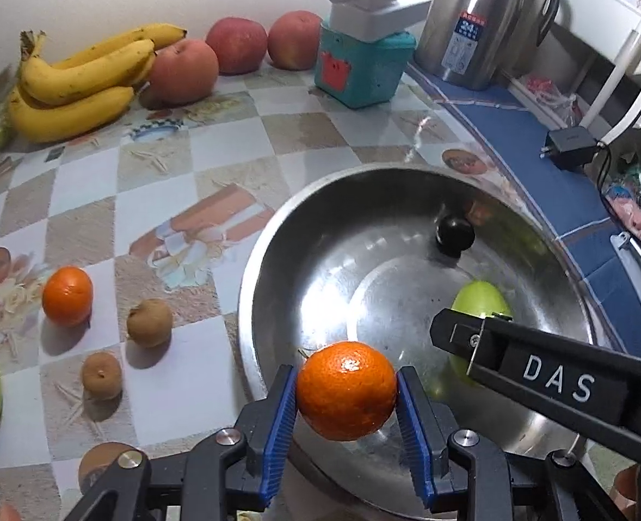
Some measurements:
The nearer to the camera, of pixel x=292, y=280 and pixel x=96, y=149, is pixel x=292, y=280.
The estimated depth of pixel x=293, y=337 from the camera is 0.179 m.
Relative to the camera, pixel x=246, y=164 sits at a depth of 0.254 m.
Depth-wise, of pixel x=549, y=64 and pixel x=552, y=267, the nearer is pixel x=552, y=267.
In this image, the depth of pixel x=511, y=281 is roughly 0.226 m.
